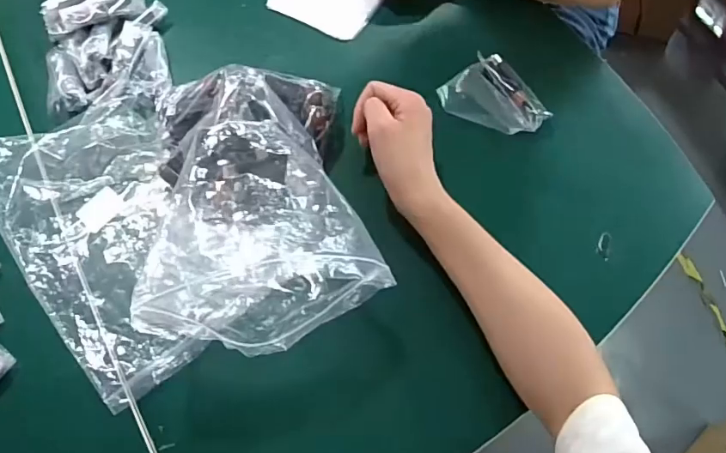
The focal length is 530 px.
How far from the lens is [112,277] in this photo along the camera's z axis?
1.323 ft

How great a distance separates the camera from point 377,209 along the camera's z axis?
1.482 ft

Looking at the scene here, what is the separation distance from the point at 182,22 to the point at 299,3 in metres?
0.14

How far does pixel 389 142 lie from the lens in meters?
0.41

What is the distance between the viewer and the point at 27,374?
1.148 ft

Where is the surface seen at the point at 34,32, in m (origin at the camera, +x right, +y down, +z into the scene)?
(-0.380, -0.236, 0.508)

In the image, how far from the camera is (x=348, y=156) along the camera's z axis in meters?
0.48

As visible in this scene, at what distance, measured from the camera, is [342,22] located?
0.54 metres

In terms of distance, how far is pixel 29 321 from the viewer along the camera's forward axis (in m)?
0.37

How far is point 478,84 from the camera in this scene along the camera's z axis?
1.660 feet

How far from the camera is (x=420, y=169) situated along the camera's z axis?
413mm

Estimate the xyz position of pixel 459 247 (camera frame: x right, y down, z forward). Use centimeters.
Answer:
(7.6, 1.7, 40.3)

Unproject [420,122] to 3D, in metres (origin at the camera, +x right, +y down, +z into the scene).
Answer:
(0.050, -0.081, 0.422)
